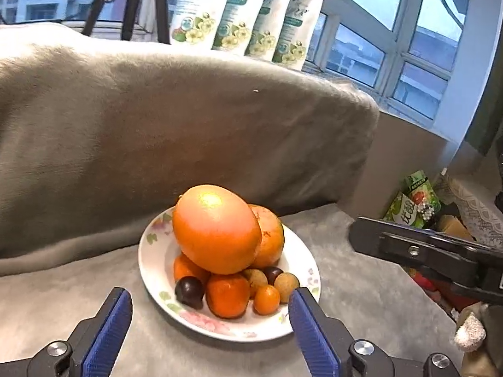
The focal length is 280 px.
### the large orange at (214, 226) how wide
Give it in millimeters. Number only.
70

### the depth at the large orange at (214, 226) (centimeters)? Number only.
20.3

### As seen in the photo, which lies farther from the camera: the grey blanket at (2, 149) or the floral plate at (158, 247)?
floral plate

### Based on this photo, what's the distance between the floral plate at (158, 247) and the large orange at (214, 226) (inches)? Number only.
3.4

